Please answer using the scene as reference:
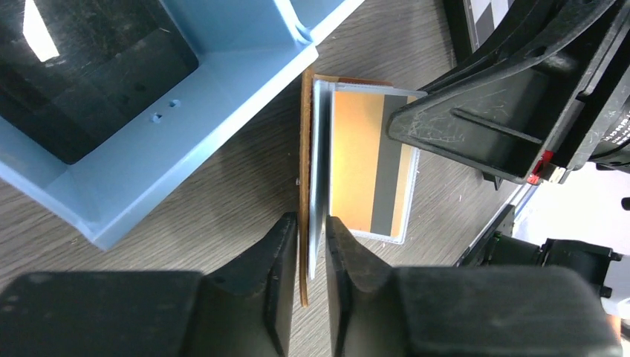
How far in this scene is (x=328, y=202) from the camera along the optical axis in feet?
0.549

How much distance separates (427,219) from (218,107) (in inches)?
11.83

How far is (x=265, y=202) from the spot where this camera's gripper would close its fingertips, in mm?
48

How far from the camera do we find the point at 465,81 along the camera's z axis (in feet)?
0.516

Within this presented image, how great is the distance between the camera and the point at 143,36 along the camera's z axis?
127 millimetres

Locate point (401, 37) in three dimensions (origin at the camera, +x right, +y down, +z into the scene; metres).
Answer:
(0.067, -0.109, 0.246)

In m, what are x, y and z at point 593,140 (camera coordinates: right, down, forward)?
(0.141, -0.020, 0.160)

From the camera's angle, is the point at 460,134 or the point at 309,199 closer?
the point at 309,199

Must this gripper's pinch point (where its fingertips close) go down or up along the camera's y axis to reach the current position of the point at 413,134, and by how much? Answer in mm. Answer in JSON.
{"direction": "up", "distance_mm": 41}

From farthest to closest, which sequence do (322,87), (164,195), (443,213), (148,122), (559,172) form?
(443,213) → (559,172) → (322,87) → (148,122) → (164,195)

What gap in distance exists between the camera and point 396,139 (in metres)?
0.164

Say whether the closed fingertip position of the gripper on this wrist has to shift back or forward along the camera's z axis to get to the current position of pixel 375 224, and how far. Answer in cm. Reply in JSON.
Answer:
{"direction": "forward", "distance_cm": 2.4}

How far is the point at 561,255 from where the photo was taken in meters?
0.416

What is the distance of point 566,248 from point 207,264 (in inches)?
18.10

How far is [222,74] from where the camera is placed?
107mm

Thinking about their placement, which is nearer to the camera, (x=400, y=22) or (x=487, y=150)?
(x=487, y=150)

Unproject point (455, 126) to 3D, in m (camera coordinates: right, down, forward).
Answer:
(0.073, -0.027, 0.166)

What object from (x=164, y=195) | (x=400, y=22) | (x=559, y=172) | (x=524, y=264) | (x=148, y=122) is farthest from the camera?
(x=524, y=264)

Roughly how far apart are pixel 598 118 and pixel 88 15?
22.7 cm

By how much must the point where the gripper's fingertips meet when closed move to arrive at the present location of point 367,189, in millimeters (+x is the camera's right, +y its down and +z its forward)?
(31, -13, 21)

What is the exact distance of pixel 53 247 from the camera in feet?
0.404

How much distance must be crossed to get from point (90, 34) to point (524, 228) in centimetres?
75.2

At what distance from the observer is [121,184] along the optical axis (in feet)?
0.261

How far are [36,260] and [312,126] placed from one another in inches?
4.63

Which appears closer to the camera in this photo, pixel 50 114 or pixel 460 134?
pixel 50 114

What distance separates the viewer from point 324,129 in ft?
0.464

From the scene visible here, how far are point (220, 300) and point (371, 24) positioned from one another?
0.732 ft
